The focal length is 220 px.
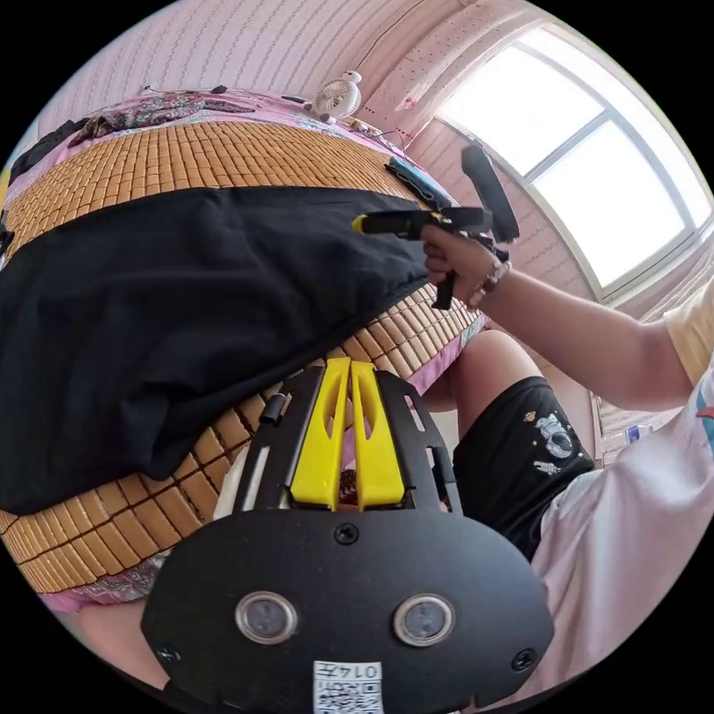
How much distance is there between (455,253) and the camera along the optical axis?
0.220 m

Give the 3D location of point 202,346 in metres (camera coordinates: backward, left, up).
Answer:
(-0.152, 0.123, 0.009)

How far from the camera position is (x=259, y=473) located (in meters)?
0.063

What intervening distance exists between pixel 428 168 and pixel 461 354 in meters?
1.706

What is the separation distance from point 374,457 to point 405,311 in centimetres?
26.8

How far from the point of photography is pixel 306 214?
28.8 cm

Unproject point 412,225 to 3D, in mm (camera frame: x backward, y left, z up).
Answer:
(-235, -66, 157)

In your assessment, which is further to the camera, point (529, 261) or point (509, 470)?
point (529, 261)

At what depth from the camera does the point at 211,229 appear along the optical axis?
0.196 metres

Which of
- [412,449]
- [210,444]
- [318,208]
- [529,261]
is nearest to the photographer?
[412,449]

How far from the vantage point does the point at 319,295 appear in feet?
0.766

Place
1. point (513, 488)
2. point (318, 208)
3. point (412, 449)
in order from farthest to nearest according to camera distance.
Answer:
point (318, 208) > point (513, 488) > point (412, 449)

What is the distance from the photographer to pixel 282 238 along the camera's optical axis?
0.242 m

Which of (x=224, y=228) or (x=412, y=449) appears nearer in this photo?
(x=412, y=449)

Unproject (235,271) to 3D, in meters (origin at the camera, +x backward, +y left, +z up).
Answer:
(-0.189, 0.118, 0.083)

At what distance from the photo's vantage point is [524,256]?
1.185 metres

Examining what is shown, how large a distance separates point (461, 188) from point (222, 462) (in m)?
1.903

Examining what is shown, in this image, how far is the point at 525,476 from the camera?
0.201 metres

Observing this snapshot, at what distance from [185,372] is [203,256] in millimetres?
122

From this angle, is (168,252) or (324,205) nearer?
(168,252)

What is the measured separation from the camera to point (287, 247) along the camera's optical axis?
24.0 centimetres

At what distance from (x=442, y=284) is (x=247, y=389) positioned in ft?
0.793

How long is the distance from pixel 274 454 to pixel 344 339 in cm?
17.7
